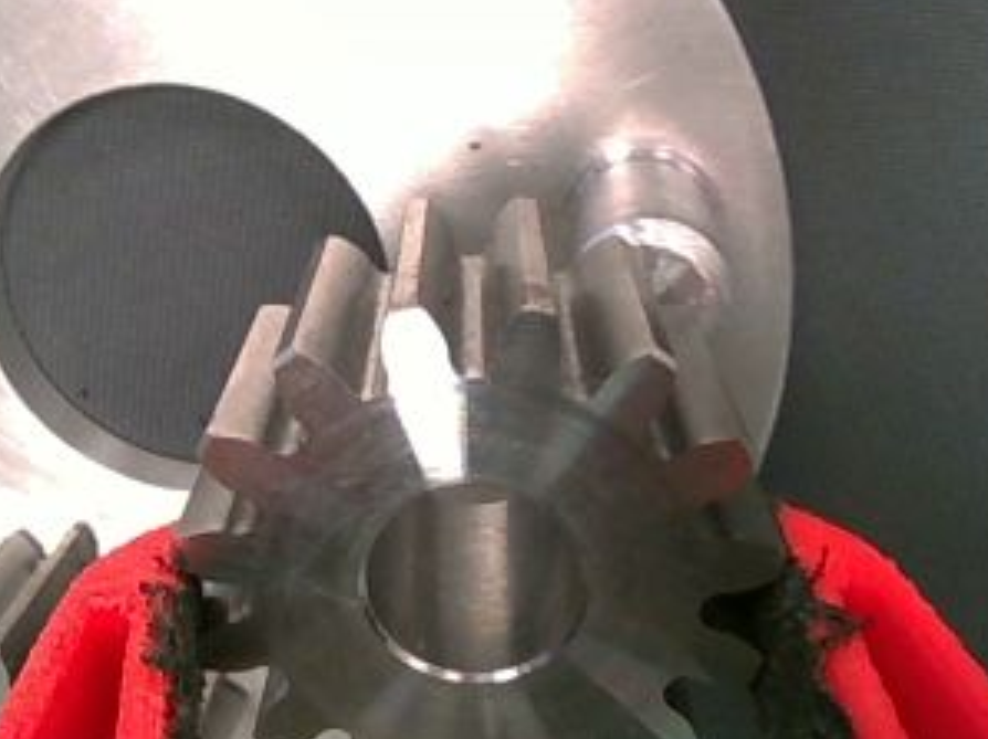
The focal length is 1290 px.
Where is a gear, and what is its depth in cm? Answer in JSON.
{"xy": [469, 515], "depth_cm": 8.5}
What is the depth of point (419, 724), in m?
0.089
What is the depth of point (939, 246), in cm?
14.0
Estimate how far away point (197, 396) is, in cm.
16.0
